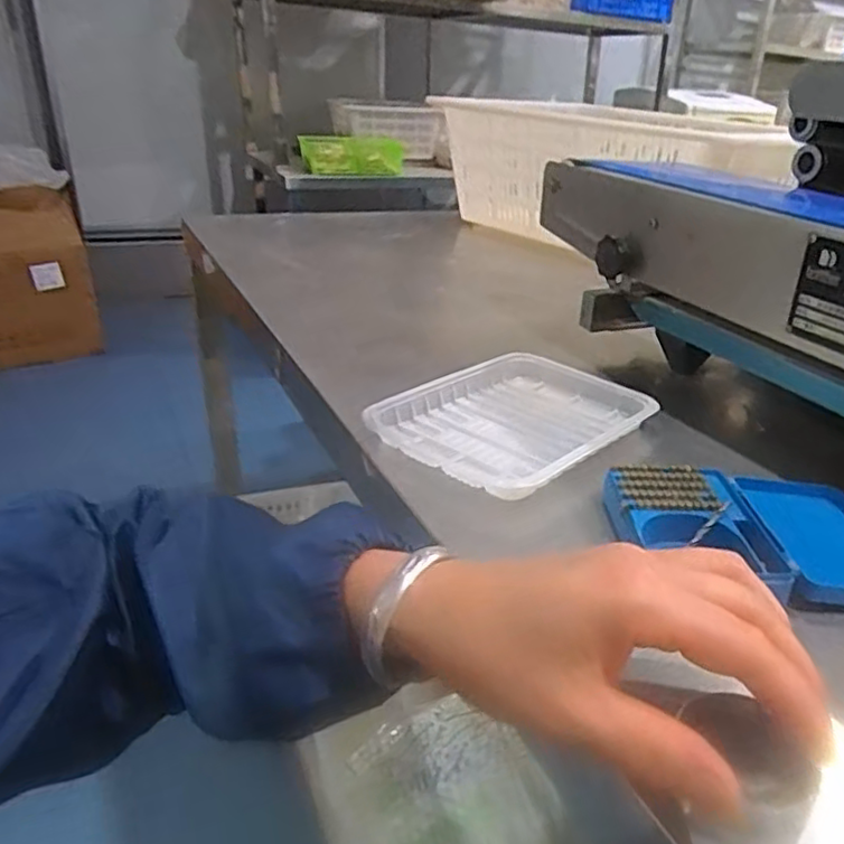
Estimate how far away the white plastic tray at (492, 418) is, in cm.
49.5
